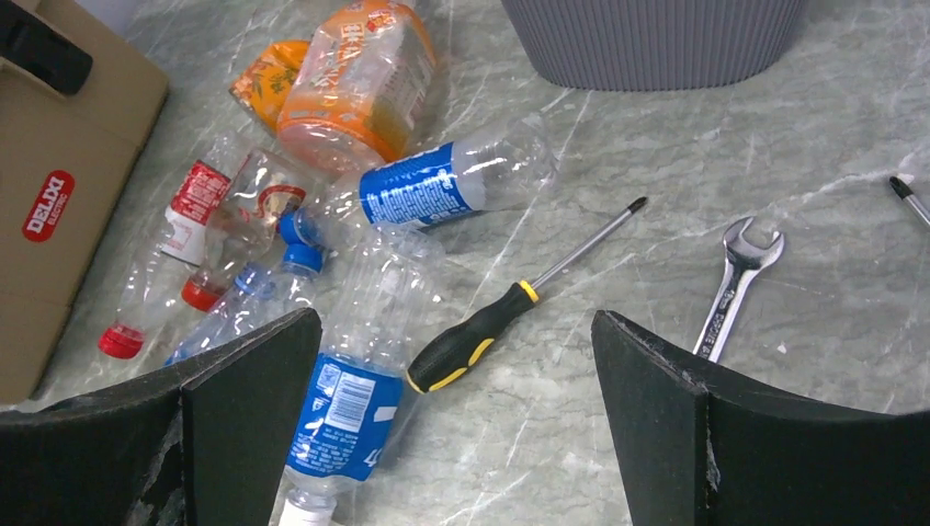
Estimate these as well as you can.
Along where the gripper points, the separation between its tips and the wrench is 10 centimeters.
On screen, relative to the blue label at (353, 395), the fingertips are higher.
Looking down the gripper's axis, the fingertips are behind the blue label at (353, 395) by 4 centimeters.
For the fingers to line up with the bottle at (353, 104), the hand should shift 9 centimeters to the left.
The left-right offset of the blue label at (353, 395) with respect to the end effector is 7 centimeters to the left.
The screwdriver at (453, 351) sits 17 centimeters from the gripper's fingertips.
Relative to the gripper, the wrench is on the right.
